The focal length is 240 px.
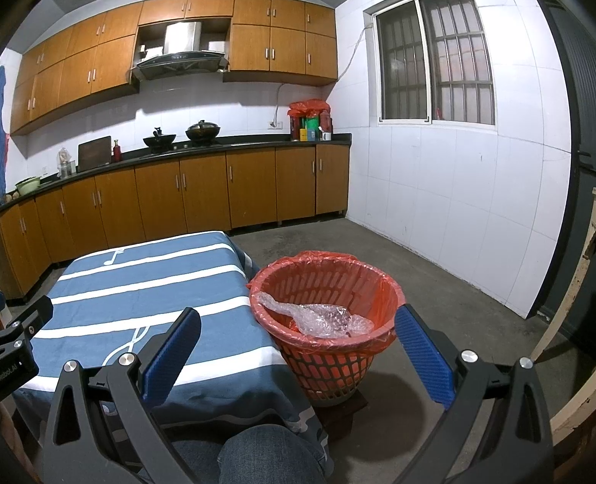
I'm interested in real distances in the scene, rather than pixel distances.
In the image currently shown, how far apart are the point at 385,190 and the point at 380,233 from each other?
386 mm

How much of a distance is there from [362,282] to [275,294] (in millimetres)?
200

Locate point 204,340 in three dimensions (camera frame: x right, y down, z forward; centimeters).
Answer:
(-13.6, 14.4, 30.2)

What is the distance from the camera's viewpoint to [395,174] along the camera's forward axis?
5.581ft

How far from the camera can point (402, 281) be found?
132.1 cm

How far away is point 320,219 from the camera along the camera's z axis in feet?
7.80

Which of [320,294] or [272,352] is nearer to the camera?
[272,352]

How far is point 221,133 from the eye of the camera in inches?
83.14

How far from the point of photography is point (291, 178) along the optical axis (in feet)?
6.66

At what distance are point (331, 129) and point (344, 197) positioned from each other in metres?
0.76

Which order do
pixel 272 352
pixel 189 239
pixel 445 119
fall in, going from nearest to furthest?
1. pixel 272 352
2. pixel 189 239
3. pixel 445 119

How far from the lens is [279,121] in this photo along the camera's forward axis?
231.1cm

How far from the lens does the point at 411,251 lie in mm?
1690

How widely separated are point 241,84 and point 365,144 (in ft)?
4.61

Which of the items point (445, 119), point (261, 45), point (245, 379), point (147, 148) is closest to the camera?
point (245, 379)

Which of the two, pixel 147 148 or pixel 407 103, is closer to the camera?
pixel 407 103

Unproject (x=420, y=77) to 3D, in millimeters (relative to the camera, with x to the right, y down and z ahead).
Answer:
(1006, -1353, 1387)

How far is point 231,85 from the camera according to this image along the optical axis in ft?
6.41

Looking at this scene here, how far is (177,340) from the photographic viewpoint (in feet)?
0.28

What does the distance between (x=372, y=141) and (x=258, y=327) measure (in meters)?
1.95

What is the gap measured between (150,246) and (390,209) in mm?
1740

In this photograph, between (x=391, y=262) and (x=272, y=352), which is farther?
(x=391, y=262)

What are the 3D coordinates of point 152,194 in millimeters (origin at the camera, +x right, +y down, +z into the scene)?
(-1146, -371, 1575)
